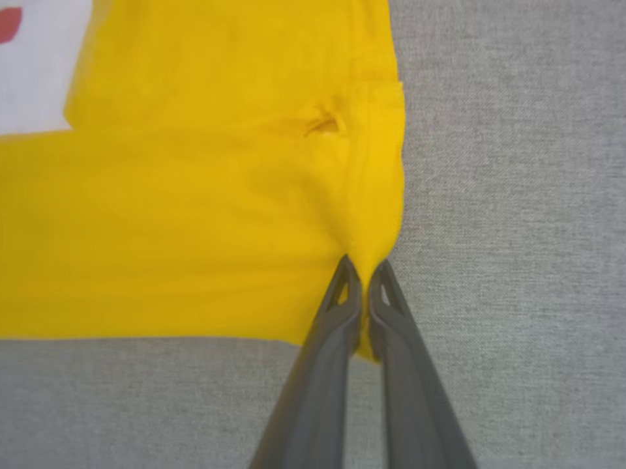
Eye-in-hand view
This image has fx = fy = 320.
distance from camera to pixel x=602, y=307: 10.8 cm
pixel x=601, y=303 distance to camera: 10.8 cm
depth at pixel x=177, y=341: 14.2 cm
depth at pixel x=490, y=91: 11.8 cm
